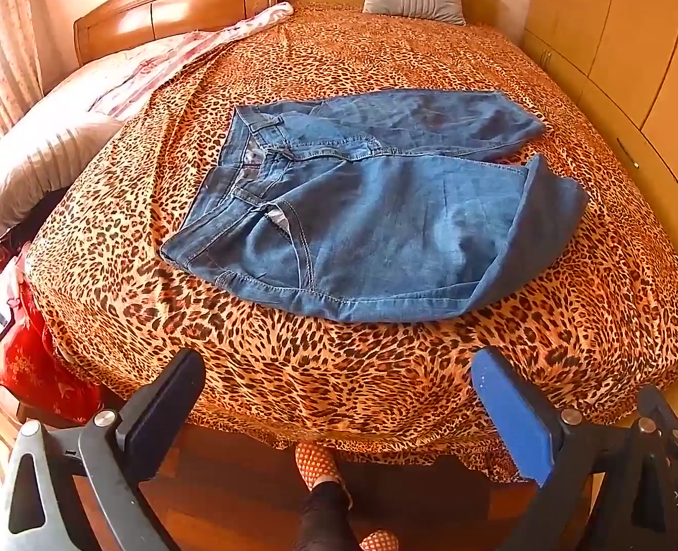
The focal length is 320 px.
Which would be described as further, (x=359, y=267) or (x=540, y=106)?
(x=540, y=106)

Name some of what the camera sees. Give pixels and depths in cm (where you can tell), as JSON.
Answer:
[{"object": "leopard-print bed", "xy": [333, 372], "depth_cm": 29.4}, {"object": "red bag", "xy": [10, 347]}, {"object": "pink quilt", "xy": [112, 79]}, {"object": "wooden headboard", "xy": [174, 2]}]

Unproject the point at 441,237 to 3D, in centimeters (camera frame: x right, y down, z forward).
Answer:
(11.6, -4.2, 34.2)

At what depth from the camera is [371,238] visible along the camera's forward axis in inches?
13.61

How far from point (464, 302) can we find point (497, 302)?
0.06 m

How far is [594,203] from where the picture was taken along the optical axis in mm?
397

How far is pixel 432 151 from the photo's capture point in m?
0.44

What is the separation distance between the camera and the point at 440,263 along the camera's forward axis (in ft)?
1.06

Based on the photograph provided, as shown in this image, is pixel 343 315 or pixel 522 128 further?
pixel 522 128

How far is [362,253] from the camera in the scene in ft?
1.10

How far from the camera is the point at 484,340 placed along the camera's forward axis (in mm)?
288

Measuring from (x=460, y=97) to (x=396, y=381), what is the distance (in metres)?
0.58

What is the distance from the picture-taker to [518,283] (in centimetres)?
30.1

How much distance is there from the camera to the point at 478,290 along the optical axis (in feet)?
0.91

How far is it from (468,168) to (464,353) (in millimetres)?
240

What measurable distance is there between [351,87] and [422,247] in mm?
446

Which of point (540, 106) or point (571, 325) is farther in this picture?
point (540, 106)

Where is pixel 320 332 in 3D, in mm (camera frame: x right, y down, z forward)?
(-18, 55, 299)
